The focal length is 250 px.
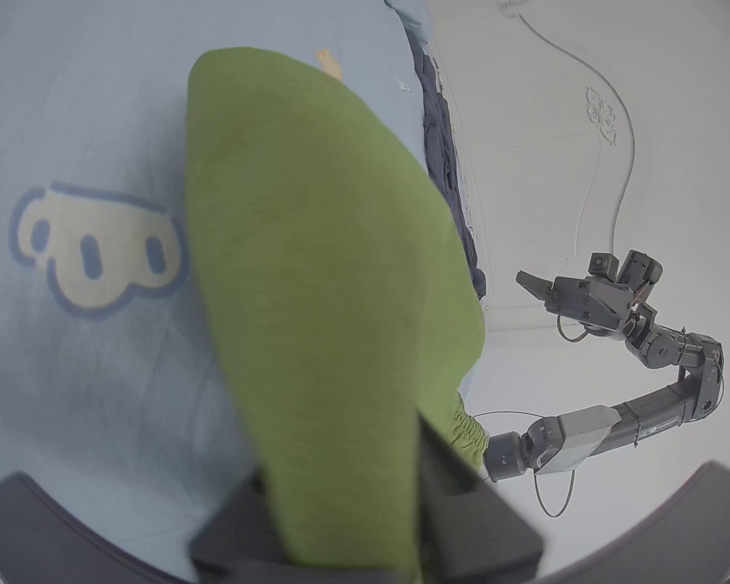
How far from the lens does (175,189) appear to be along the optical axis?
0.228 feet

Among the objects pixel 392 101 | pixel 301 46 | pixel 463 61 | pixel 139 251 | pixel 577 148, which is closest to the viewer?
pixel 139 251

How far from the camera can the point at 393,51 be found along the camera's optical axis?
1.037 ft

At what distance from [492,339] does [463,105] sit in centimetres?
86.3

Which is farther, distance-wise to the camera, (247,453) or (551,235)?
(551,235)

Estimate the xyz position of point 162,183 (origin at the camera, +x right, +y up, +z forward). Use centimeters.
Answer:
(-6.9, 3.6, 6.6)

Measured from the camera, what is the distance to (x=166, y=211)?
68mm

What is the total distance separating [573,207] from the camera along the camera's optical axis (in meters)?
0.63

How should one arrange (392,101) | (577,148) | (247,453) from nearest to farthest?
(247,453) < (392,101) < (577,148)

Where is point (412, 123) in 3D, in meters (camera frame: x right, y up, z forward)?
(0.075, 0.261, 0.338)

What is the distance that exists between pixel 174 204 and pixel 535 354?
94.2cm

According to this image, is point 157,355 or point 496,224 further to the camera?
point 496,224

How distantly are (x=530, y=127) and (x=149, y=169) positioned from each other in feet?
3.31

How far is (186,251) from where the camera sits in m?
0.07

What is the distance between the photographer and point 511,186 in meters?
0.72

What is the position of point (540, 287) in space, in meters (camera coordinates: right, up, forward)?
(0.225, 0.002, 0.282)

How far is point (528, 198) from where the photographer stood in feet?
2.29

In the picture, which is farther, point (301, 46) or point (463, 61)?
point (463, 61)

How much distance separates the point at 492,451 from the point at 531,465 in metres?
0.07

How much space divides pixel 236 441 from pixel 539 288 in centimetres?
34.3

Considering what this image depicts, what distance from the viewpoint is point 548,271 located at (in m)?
0.69

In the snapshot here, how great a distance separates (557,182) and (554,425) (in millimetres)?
717

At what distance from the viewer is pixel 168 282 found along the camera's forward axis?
0.07m
